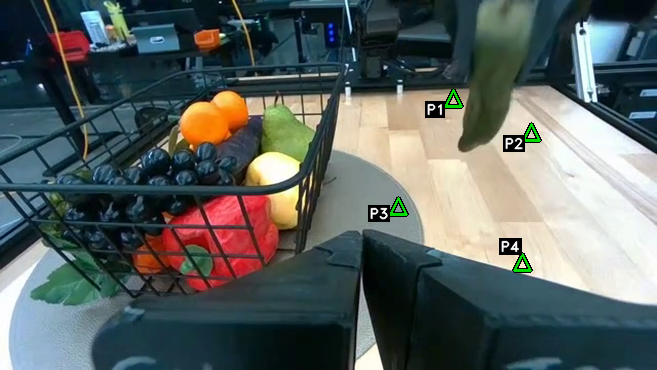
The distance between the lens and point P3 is 14.3 inches.
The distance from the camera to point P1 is 25.5 inches.
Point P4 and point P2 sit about 11.8 inches from each other.
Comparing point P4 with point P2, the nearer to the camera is point P4.
